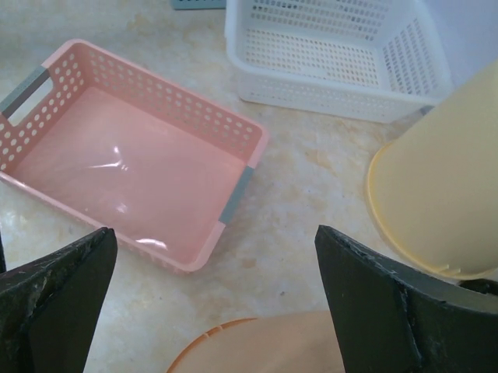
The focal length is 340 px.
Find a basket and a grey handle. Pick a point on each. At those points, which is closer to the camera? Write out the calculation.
Basket: at (126, 151), depth ≈ 48.3 cm
Grey handle: at (39, 75), depth ≈ 41.5 cm
Comparison: 41.5 < 48.3
Answer: grey handle
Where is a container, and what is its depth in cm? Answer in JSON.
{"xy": [461, 178], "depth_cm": 36.4}
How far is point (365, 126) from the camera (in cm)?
58.3
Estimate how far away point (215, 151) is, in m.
0.51
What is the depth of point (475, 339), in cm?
5.7
